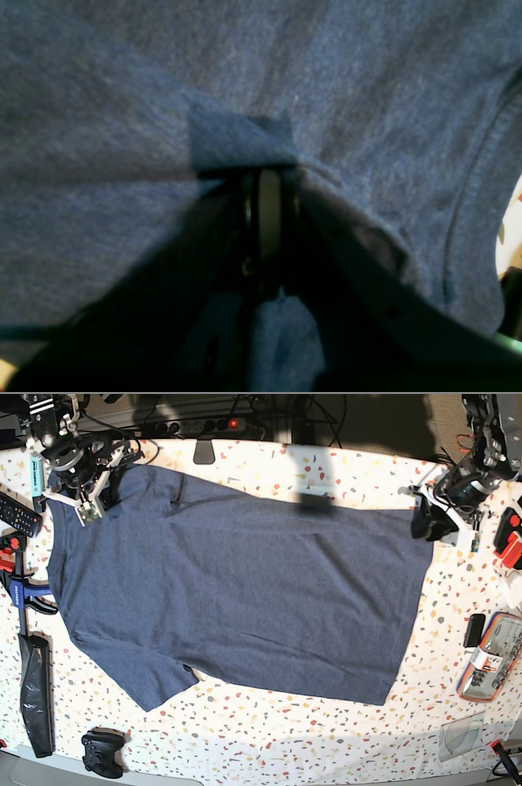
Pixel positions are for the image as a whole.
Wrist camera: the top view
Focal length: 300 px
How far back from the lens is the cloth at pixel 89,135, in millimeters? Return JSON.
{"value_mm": 89}
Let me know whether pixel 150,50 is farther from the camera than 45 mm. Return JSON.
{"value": true}
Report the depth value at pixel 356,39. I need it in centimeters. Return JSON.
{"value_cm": 11.3}
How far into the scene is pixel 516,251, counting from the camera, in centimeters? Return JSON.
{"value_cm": 15.6}
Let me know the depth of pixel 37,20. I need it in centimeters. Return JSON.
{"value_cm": 8.7}
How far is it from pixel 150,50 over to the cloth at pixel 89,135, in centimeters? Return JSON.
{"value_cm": 3.3}
